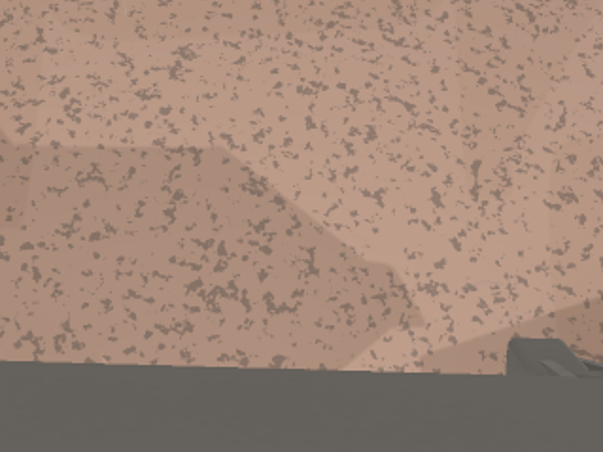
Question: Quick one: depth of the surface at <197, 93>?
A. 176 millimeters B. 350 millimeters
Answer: A

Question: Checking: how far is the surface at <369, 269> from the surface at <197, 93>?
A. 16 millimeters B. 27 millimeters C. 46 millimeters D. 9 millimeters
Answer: C

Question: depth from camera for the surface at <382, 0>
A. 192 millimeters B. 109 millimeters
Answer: A

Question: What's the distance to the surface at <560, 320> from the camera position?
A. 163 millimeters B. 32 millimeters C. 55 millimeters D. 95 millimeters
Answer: A

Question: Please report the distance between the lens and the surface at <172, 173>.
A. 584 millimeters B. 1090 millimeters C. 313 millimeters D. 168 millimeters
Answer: D

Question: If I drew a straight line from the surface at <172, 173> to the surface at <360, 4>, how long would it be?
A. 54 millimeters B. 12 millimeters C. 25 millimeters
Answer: A

